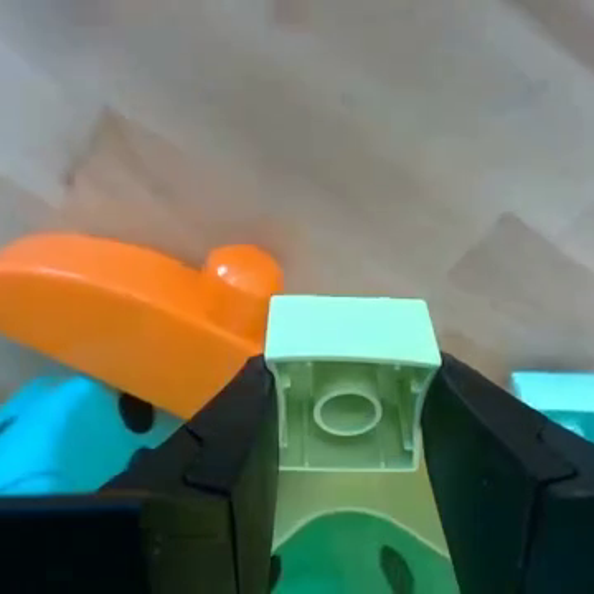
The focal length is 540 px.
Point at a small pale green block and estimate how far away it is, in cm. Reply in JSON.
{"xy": [352, 347], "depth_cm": 10.0}
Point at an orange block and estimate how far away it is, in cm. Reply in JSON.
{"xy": [150, 322], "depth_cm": 16.7}
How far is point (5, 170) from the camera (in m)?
0.18
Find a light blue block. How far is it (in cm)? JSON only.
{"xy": [576, 398], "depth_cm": 17.5}
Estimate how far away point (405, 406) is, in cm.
10.6
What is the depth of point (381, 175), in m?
0.17
